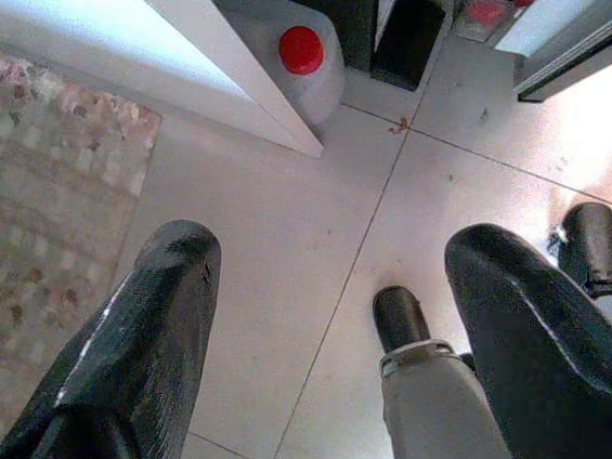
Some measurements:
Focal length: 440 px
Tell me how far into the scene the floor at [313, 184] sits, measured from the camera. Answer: 67.7 cm
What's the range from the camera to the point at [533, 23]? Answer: 49.0 cm
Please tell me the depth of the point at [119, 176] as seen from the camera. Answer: 77.2 cm
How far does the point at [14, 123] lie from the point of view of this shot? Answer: 79.4 cm
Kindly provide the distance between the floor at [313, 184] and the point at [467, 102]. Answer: 25.4 cm
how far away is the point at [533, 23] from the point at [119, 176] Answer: 66.0 cm
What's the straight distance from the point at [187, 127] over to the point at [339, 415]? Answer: 50.8 cm
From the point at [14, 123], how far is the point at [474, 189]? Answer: 79.6 cm
